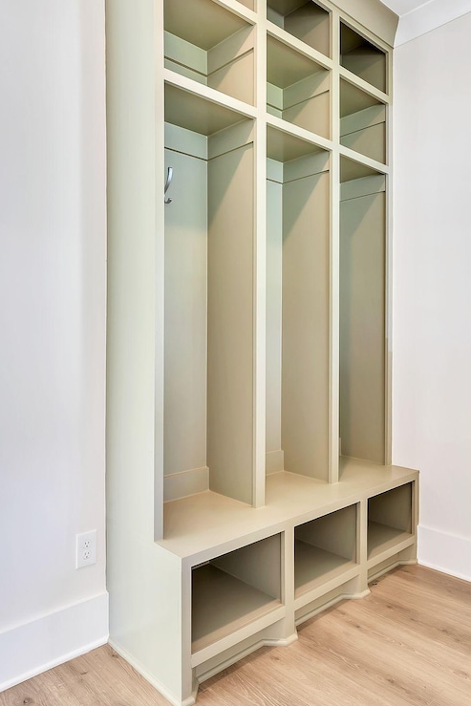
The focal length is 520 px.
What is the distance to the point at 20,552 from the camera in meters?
1.63

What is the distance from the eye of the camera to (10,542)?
5.30 feet

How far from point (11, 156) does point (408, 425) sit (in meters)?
2.00

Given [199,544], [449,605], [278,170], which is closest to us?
[199,544]

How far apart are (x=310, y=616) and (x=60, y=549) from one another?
0.94 meters

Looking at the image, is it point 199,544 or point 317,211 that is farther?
point 317,211

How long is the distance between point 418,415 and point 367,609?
35.1 inches

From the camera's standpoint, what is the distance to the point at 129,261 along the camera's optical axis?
171cm

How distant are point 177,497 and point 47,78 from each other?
5.11ft

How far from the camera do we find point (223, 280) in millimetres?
2051

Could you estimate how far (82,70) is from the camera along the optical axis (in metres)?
1.73

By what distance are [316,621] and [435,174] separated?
1952 mm

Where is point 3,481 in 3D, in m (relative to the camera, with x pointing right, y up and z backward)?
(-0.71, -0.39, -1.60)

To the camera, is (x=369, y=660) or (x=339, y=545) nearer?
(x=369, y=660)

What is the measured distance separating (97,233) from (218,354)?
0.66 m

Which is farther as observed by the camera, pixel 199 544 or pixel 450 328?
pixel 450 328

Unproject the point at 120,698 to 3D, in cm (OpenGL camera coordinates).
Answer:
(-33, -100, -153)

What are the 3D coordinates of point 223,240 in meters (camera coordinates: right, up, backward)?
(-0.05, 0.45, -2.06)

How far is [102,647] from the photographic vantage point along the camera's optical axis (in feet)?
5.88

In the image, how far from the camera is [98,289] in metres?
1.81

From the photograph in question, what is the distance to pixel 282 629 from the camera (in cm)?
179

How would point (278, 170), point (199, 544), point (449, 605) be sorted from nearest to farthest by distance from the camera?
point (199, 544)
point (449, 605)
point (278, 170)

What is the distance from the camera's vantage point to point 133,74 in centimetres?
165
